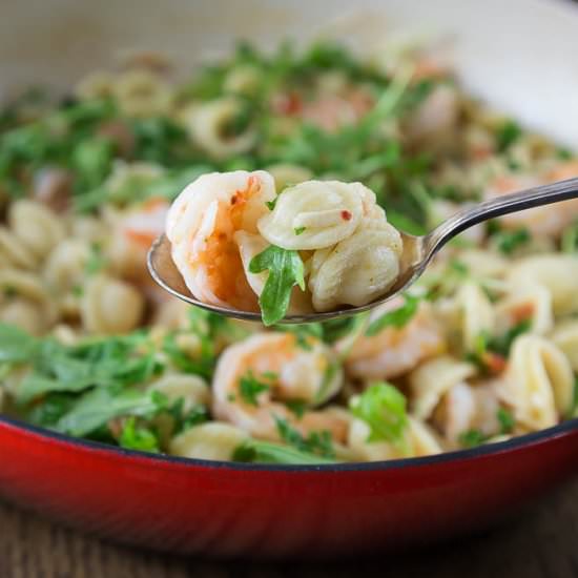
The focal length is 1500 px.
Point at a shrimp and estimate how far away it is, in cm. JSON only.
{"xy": [217, 234], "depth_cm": 32.1}
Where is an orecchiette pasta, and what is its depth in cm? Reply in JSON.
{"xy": [316, 214], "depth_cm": 31.2}
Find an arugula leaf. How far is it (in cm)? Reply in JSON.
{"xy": [87, 366], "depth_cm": 41.0}
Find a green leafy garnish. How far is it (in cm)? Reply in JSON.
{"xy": [108, 409], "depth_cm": 38.6}
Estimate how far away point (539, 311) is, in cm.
43.3
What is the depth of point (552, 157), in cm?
54.9
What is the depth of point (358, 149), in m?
0.528
